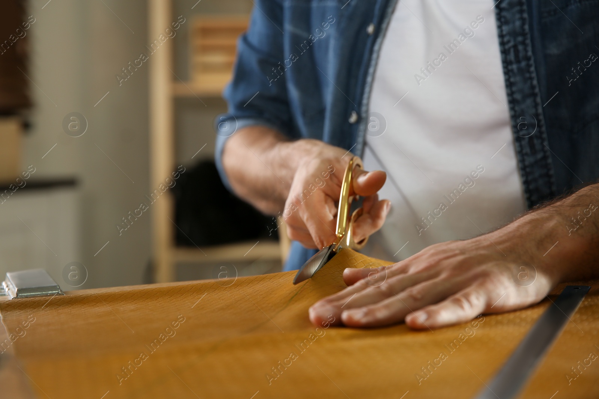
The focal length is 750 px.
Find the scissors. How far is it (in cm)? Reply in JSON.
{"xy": [341, 227], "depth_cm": 90.1}
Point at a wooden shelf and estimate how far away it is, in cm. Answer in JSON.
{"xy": [162, 131], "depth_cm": 209.2}
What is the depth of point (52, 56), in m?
1.90
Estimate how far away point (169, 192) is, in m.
2.10
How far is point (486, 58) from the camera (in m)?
1.06
